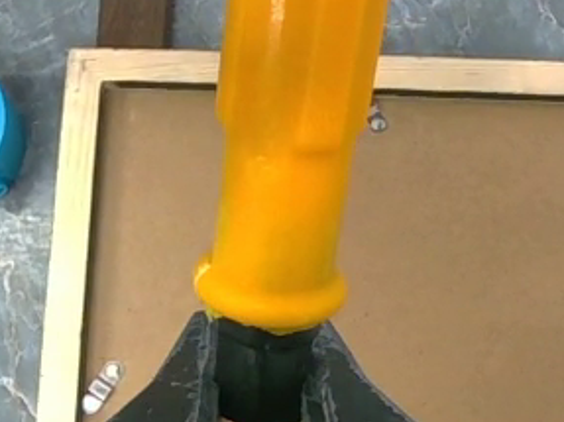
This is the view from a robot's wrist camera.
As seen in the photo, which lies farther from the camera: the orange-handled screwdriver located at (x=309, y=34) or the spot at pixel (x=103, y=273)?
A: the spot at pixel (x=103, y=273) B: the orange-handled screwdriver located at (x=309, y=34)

A

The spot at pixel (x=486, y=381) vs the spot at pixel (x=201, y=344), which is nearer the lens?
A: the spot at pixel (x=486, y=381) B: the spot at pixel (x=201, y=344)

B

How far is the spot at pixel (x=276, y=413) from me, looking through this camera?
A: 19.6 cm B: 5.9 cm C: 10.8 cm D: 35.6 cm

C

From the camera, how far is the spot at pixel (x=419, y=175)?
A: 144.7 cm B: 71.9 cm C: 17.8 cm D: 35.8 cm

D

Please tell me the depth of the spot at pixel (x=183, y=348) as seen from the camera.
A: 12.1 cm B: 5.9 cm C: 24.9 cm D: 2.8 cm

A

